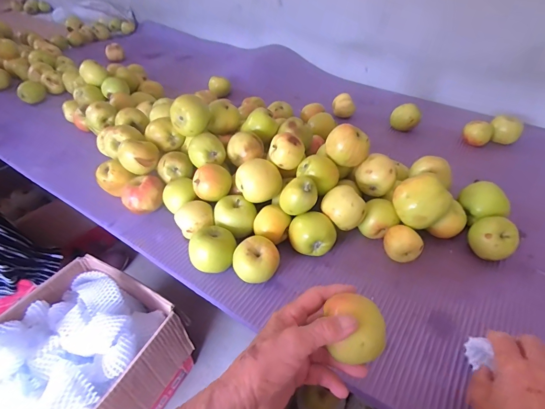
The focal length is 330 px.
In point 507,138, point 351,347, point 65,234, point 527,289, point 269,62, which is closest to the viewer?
point 351,347

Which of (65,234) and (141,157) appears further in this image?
(65,234)

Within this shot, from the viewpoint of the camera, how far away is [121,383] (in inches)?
20.40

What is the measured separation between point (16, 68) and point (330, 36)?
35.93 inches

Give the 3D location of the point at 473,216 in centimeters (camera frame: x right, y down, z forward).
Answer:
(30.9, 1.9, 50.1)

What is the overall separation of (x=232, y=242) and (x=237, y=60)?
77.6cm

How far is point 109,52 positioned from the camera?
1.024 m

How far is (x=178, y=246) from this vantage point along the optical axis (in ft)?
1.631

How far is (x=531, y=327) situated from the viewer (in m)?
0.416

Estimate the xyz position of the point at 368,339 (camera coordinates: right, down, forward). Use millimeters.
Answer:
(80, 114, 274)

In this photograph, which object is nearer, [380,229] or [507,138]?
[380,229]

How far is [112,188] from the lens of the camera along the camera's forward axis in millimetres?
556

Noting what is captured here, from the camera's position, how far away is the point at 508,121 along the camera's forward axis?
0.695 meters

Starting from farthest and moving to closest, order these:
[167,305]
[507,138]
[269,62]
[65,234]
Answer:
[269,62] > [65,234] > [507,138] > [167,305]

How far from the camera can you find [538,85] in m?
0.713

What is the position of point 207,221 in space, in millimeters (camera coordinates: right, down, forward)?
(-97, 25, 486)

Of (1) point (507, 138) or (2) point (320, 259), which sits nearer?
(2) point (320, 259)

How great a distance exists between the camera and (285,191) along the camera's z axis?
469mm

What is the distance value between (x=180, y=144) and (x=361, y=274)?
0.372m

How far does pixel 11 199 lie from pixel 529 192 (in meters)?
1.273

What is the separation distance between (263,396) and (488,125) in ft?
2.364

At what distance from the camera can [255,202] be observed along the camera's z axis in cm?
49.6

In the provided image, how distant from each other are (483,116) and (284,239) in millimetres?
594
